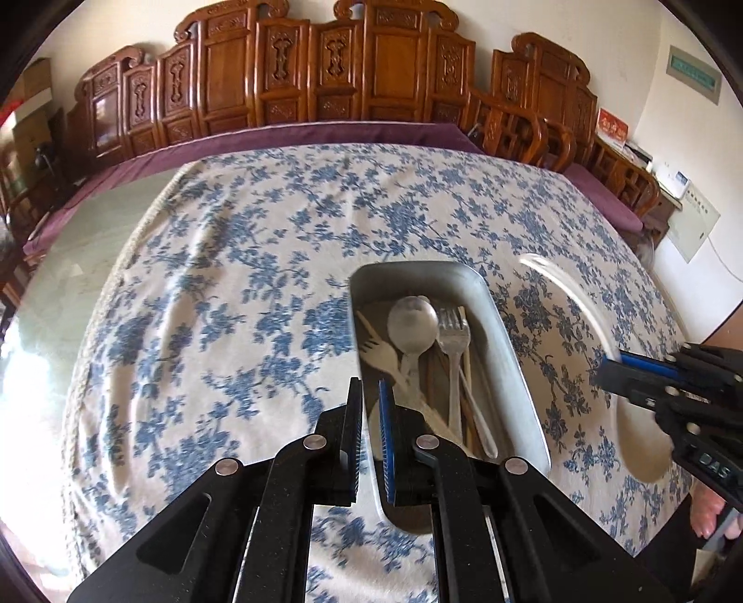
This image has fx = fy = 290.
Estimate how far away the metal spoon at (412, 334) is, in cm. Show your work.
Physical size ~ 8.5 cm
Endpoints: (412, 296), (412, 395)
Size in the image = 395 - 296 = 99 px
Distance from the camera = focal length * physical size / size in the image = 290 * 8.5 / 99 = 24.9 cm
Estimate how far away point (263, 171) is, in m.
0.44
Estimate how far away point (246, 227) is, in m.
0.35
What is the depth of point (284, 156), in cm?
48.7
